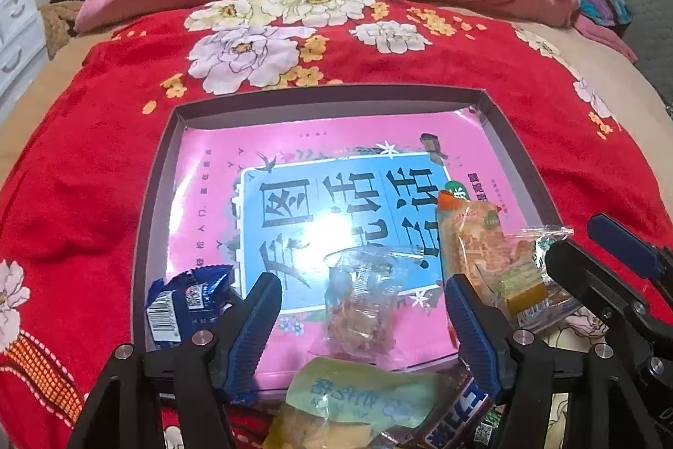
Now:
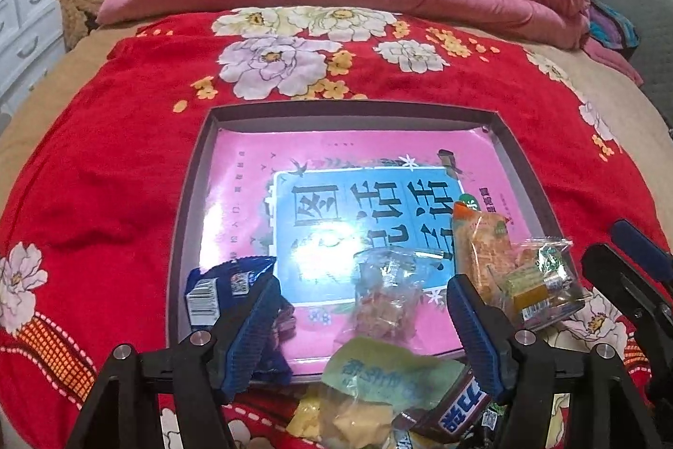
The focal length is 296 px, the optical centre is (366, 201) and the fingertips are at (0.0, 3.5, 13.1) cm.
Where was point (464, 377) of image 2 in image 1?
[452, 392]
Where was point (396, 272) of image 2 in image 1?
[368, 277]
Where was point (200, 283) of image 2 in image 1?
[159, 297]
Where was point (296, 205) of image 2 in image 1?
[264, 204]
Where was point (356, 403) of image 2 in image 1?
[328, 424]
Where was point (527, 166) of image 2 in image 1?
[519, 148]
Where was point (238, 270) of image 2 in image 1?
[193, 281]
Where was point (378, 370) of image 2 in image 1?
[351, 389]
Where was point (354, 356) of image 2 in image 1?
[321, 376]
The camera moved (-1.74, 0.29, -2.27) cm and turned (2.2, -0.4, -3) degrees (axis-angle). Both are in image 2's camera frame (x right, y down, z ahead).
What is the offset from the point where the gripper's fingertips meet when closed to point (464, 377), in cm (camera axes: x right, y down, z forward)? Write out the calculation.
Same point in image 1: (452, 392)
Lens distortion: too large to triangulate
Depth ≈ 14.2 cm
Right of the camera ≈ 5.7 cm
Down from the camera ≈ 10.2 cm
From the fingertips = (right, down, depth) − fingertips = (5.7, 10.2, 14.2) − (0.0, 3.5, 13.1) = (5.7, 6.7, 1.1) cm
Between the fingers? no
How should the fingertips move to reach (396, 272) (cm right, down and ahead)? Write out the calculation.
Same point in image 1: (368, 277)
Lens distortion: small
With the camera's turn undone = (368, 277) rotated by (-2.2, 0.4, 3) degrees = (366, 289)
Disparity in x = 366 − 396 = -30 px
Pixels from centre = 366 − 366 = 0 px
Depth = (focal length × move right − pixels from centre × move ahead) / disparity = (296 × (-1.74) − 0 × (-2.27)) / (-30) = (-515.04 − 0) / (-30) = -515.04 / (-30) = 17.2 cm
Right of the camera = (x − centre x) × depth / focal length = (396 − 366) × 17.2 / 296 = 1.7 cm
Down from the camera = (y − centre y) × depth / focal length = (272 − 201) × 17.2 / 296 = 4.1 cm
From the fingertips = (right, down, depth) − fingertips = (1.7, 4.1, 17.2) − (0.0, 3.5, 13.1) = (1.7, 0.6, 4.1) cm
Between the fingers? no
